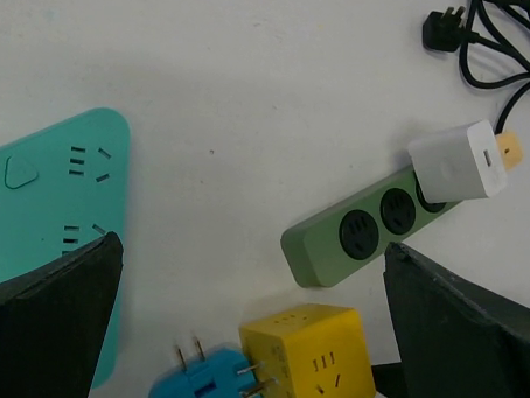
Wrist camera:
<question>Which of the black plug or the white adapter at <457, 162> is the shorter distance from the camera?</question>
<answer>The white adapter</answer>
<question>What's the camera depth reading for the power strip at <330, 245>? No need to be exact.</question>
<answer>322 millimeters</answer>
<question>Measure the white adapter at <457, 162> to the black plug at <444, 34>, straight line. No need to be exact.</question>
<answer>164 millimeters</answer>
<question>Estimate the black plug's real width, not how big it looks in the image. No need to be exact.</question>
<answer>37 millimeters</answer>
